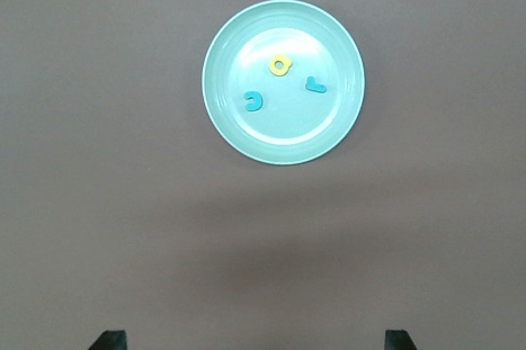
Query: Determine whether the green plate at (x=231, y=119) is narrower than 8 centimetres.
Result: No.
